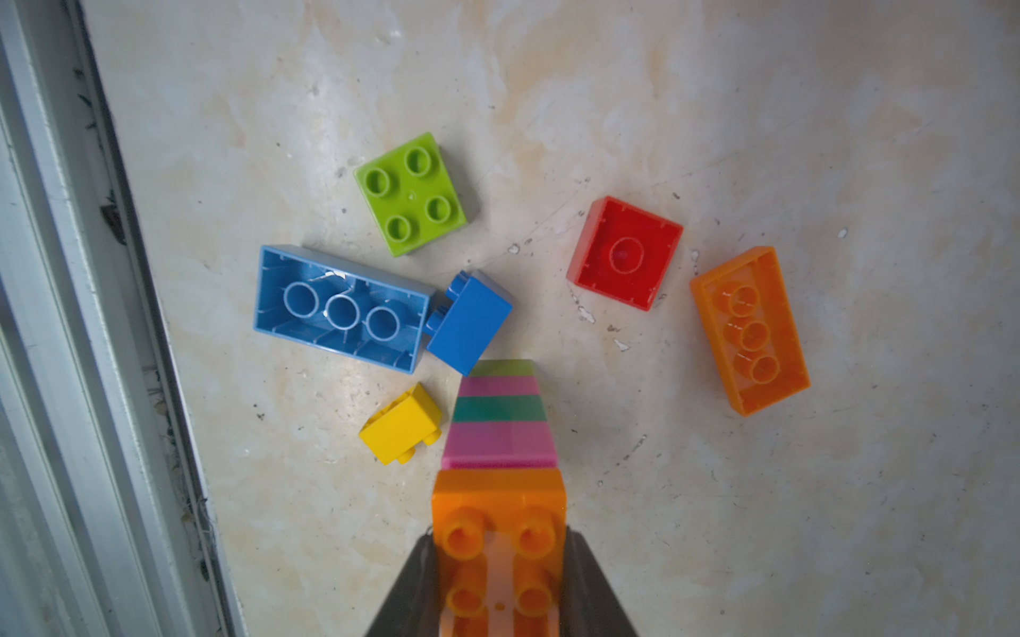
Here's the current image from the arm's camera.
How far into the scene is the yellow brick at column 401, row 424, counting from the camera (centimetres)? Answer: It's about 16 cm away.
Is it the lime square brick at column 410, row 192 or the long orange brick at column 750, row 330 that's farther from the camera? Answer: The long orange brick is further.
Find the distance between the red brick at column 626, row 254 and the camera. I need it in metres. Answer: Approximately 0.14 m.
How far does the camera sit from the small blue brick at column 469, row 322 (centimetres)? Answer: 13 cm.
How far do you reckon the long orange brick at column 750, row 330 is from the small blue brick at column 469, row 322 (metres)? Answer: I get 0.13 m.
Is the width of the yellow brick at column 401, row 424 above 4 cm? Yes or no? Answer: No.
